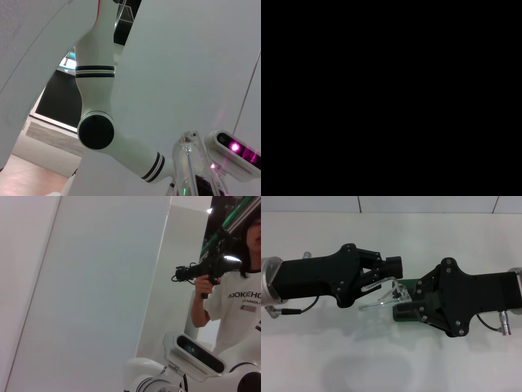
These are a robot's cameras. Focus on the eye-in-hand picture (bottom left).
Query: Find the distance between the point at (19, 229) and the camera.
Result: About 68.4 centimeters
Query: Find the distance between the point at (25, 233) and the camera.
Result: About 71.8 centimeters
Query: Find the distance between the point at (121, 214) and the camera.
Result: About 89.6 centimeters
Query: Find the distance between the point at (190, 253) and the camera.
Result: About 193.8 centimeters
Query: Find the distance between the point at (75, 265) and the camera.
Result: About 86.8 centimeters
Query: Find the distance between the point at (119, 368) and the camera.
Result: About 82.5 centimeters
